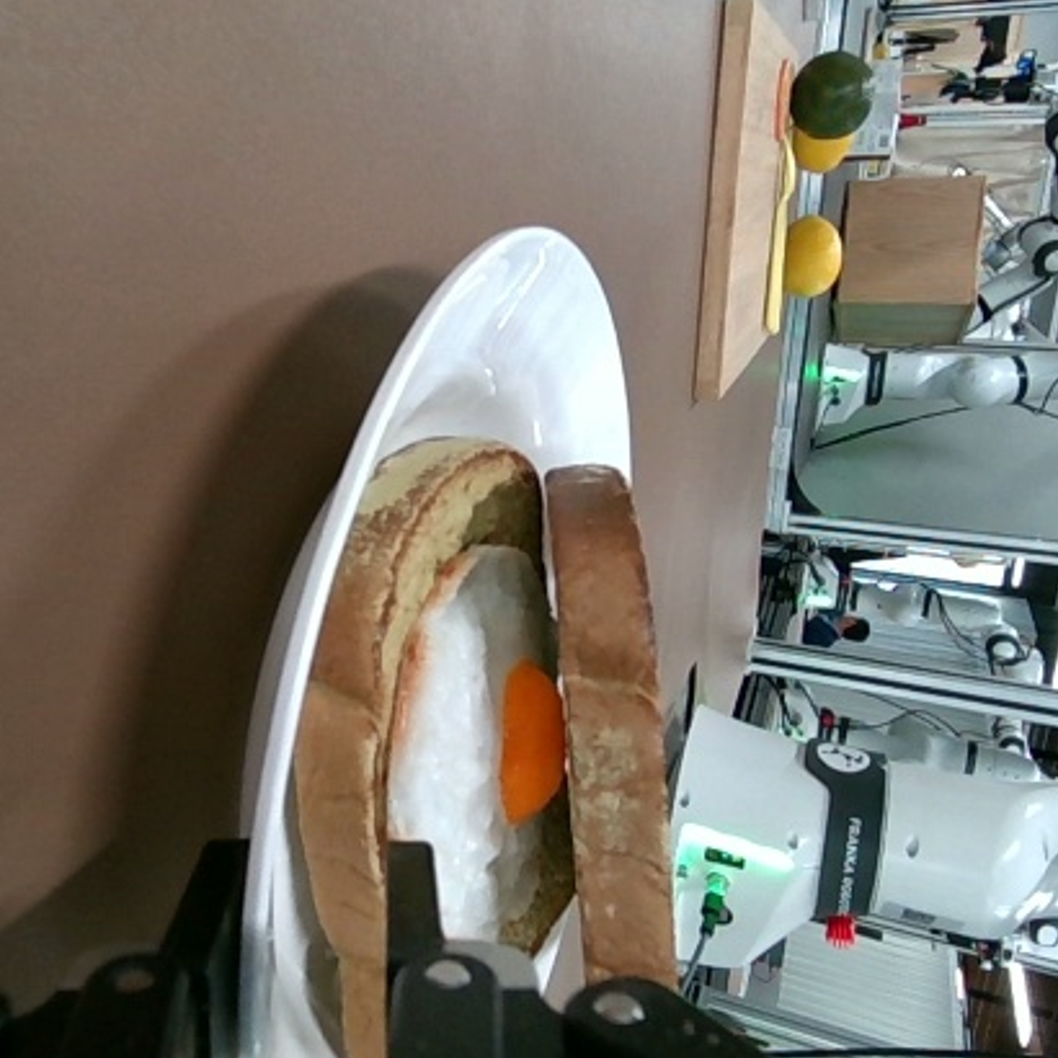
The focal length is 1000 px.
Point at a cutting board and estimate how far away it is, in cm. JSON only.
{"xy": [744, 187], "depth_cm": 64.4}
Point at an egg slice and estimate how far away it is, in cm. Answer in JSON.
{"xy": [481, 710], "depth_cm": 20.3}
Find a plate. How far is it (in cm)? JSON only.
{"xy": [509, 357], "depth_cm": 23.0}
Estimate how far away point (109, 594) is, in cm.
14.6
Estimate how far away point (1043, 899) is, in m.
0.677
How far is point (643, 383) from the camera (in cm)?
49.9
